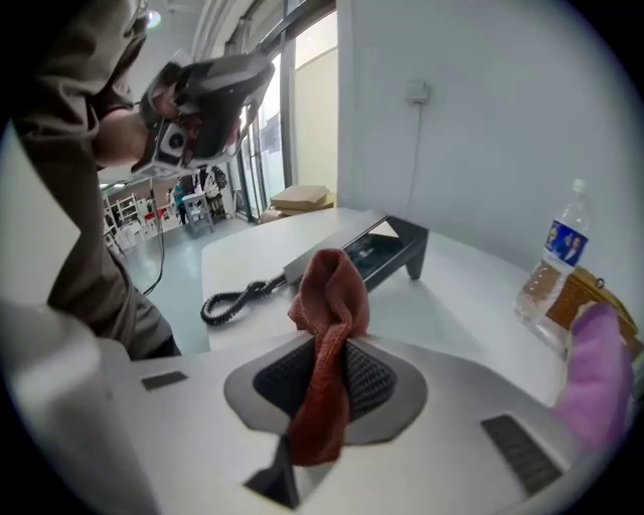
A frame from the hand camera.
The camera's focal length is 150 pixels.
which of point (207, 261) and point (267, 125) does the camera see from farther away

Point (267, 125).

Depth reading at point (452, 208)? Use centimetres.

Roughly 44.5 cm.

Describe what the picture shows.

A fisheye view shows a gripper holding a reddish-brown cloth over a white table with a bottle and a dark angled device on it, while a person on the left holds a piece of equipment.

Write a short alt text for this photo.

A gripper holds a piece of fabric above a white table in a bright room.

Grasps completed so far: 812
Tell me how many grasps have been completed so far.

812 grasps

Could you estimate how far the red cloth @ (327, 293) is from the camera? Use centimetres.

Roughly 10.1 cm.

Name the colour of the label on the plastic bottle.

Mostly blue

